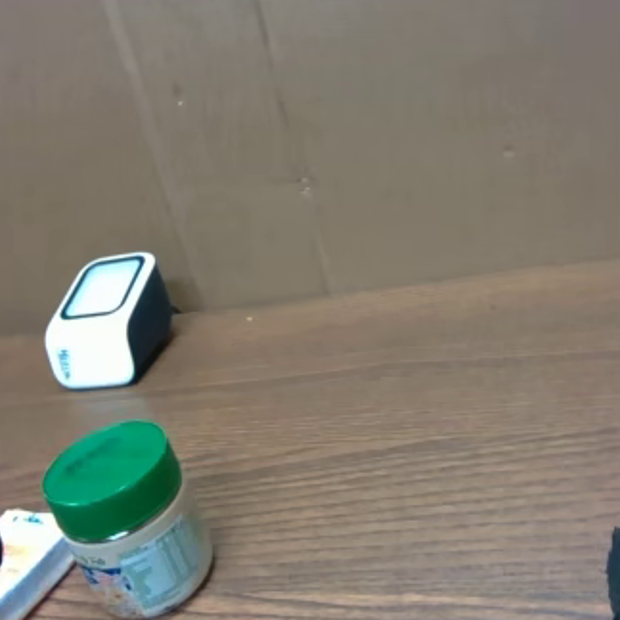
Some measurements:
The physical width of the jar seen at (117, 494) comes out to 62mm.
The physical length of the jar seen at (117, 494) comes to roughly 99mm.
